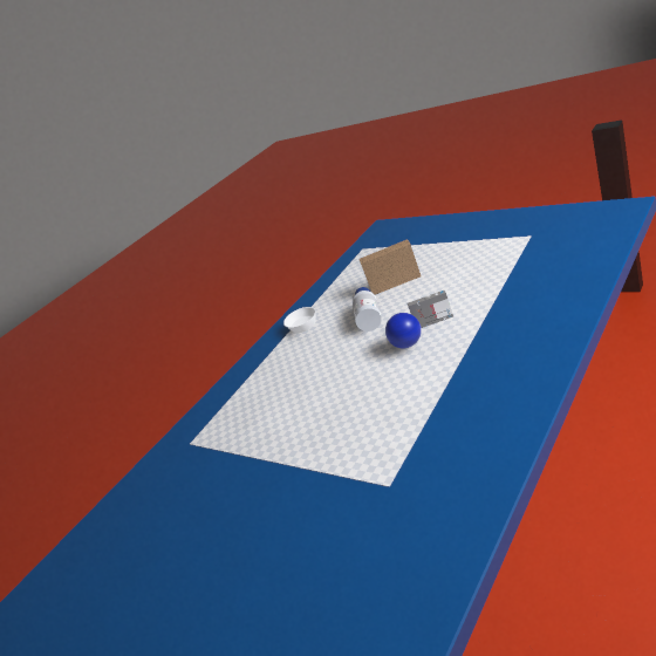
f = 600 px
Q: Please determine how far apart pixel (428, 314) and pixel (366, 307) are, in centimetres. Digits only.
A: 11
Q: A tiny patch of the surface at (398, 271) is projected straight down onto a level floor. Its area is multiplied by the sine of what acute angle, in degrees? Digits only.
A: 0
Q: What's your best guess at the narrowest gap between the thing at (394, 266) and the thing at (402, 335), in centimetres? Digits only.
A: 17
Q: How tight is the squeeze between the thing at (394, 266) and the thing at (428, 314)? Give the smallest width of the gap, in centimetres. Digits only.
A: 16
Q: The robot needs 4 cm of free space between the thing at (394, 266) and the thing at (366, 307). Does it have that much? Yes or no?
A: No
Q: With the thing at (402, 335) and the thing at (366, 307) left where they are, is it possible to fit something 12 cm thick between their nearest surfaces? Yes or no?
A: No
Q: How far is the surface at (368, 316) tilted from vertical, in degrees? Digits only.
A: 0
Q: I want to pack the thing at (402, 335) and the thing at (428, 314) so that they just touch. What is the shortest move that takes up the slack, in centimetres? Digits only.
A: 1
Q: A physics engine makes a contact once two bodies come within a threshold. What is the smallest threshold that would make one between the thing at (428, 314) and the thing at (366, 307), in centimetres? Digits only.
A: 6
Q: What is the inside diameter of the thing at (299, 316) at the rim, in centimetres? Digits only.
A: 6
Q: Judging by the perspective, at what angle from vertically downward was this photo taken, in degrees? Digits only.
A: 61
